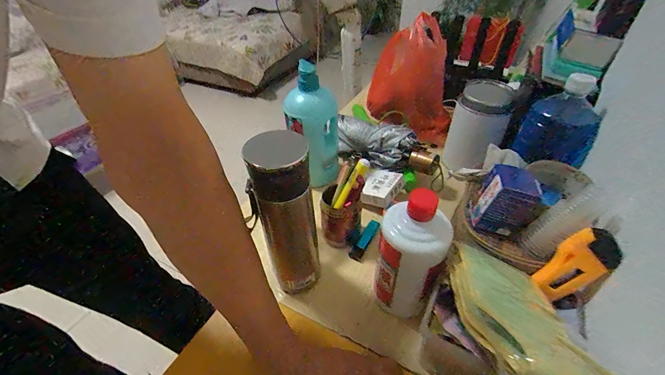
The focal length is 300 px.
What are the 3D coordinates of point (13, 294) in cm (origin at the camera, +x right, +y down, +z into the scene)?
(-54.6, 18.3, 52.1)

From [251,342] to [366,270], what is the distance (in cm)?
19.9

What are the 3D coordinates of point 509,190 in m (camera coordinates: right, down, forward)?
(0.213, 0.004, 0.364)

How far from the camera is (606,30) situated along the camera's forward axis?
0.478 meters

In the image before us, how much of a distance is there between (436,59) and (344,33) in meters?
0.711

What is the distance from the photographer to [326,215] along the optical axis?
1.485 ft

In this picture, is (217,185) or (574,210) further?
(574,210)

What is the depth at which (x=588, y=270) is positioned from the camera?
0.298 metres

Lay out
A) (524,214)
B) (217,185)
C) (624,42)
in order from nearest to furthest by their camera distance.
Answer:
(217,185)
(524,214)
(624,42)

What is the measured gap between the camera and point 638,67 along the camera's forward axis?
513 mm

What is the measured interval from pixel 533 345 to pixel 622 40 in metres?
0.501

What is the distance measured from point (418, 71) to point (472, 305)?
0.507m

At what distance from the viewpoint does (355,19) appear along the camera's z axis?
1.168 meters

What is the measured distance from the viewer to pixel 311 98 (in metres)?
0.510

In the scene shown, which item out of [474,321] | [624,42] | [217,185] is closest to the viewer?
[217,185]

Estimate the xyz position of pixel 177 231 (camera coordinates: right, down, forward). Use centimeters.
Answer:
(-14.8, 4.2, 29.1)

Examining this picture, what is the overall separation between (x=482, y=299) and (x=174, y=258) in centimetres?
31.4

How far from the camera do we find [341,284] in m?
0.453

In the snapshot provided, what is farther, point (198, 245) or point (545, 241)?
point (545, 241)

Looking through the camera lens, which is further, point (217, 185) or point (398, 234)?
point (398, 234)

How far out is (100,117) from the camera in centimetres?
23.5

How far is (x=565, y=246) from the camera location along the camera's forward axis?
30.9 cm

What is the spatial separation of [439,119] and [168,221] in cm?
57.1
